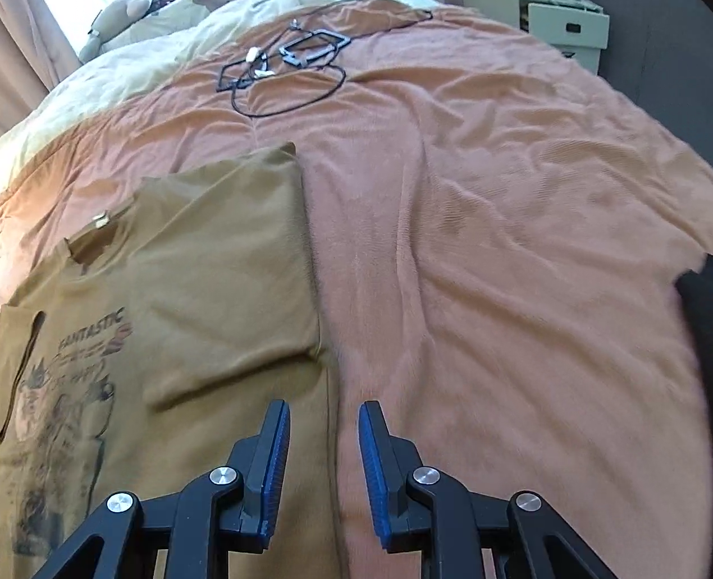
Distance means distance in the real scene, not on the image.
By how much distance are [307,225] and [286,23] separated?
0.537 m

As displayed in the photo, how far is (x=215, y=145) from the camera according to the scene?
350mm

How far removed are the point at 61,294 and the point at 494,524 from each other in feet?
1.342

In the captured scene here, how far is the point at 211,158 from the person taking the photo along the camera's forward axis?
0.335 m

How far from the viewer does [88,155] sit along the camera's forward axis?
504 millimetres

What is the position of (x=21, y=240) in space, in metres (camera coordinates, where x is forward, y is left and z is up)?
(0.445, 0.621, 0.113)

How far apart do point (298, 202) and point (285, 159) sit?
2.72 inches

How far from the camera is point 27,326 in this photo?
279mm

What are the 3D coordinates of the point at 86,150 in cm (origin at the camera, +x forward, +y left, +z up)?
(51.4, 51.5, 29.0)

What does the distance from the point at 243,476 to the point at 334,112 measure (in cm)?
32.3

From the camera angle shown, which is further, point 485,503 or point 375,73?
point 375,73

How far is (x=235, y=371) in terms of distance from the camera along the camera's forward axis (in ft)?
0.567

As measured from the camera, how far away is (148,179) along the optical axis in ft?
1.163

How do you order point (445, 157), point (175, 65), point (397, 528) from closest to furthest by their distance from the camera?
point (397, 528), point (445, 157), point (175, 65)

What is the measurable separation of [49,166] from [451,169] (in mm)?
779

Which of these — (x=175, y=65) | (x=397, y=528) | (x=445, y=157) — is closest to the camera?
(x=397, y=528)

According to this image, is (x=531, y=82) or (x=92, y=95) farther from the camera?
(x=92, y=95)

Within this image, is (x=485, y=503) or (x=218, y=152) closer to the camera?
(x=485, y=503)

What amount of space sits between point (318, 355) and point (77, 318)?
0.786 feet

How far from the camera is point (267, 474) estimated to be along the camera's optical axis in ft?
0.246

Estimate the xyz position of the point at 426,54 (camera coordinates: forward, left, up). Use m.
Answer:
(0.364, -0.093, 0.290)

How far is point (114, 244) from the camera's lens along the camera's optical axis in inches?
11.49

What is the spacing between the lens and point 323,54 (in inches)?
17.18
